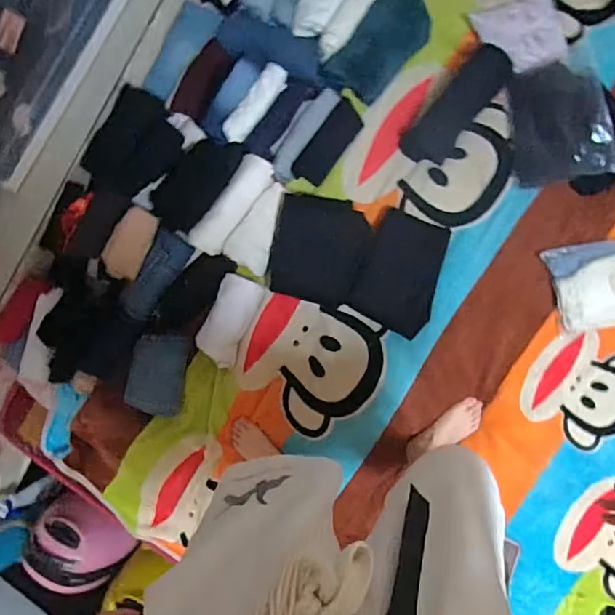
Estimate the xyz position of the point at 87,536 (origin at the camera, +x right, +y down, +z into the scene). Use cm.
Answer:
(-65.6, 68.5, 149.1)

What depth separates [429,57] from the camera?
1.208 m

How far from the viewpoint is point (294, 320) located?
129.8 centimetres

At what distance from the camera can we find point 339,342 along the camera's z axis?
1.286 m

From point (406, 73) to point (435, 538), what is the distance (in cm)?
108.1

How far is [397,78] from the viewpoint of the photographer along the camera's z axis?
4.030 ft

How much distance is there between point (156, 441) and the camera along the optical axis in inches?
54.17

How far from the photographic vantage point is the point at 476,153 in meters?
1.204

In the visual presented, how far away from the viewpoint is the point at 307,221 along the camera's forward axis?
125.2 cm

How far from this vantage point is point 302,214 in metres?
1.247

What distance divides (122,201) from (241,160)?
0.327 m

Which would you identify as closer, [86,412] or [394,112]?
[394,112]

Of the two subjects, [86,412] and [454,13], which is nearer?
[454,13]

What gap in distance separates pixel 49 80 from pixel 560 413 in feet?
4.792

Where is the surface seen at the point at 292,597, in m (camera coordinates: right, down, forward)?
(-0.011, 0.217, 0.373)

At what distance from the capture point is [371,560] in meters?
0.418

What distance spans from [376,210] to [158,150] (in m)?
0.573

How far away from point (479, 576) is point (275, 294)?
2.995 feet

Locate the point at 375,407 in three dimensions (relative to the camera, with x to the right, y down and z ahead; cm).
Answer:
(17.3, 25.4, 126.8)

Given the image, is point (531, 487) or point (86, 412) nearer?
point (531, 487)

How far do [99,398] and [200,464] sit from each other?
33.5cm
